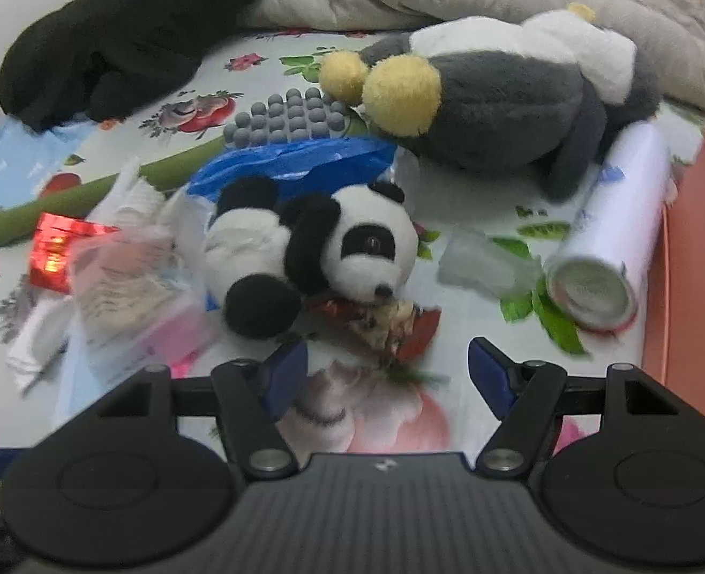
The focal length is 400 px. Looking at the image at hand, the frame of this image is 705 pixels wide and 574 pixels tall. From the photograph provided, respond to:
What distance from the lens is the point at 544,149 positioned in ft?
0.792

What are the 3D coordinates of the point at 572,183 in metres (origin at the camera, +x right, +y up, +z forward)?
(0.172, 0.079, 0.270)

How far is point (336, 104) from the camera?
0.283 m

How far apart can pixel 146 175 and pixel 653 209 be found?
0.384m

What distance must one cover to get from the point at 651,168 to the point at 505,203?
121 mm

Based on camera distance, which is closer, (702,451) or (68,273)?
(702,451)

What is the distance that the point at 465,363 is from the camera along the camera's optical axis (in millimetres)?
214

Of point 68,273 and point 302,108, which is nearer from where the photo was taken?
point 68,273

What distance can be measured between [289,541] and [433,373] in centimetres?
17.8

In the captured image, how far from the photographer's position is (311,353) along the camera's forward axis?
8.83 inches

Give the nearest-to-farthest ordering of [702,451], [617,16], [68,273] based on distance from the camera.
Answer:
[702,451]
[68,273]
[617,16]

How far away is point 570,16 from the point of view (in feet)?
0.823

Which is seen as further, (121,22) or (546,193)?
(121,22)

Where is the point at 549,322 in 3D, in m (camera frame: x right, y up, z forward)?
(0.121, -0.024, 0.224)

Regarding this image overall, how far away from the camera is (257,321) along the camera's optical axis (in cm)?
16.5

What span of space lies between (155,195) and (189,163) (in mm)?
39

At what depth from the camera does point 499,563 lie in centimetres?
3.7

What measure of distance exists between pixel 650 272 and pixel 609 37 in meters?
0.208

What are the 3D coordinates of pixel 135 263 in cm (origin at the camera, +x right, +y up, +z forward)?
(-13.6, 1.2, 22.2)

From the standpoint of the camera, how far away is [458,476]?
0.054 metres

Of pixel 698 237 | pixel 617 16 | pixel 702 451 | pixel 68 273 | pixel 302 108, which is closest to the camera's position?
pixel 702 451

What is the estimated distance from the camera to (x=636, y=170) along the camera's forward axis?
22.2 centimetres

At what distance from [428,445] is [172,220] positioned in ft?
0.667
